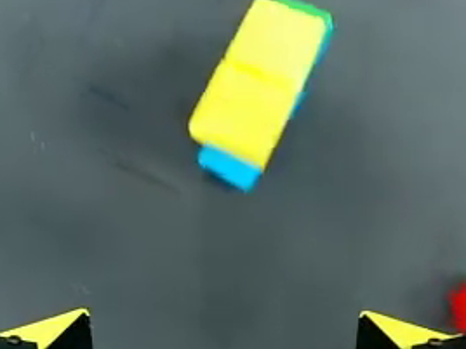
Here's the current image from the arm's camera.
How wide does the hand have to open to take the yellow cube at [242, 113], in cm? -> 3.2
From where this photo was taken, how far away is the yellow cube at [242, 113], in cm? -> 13.2
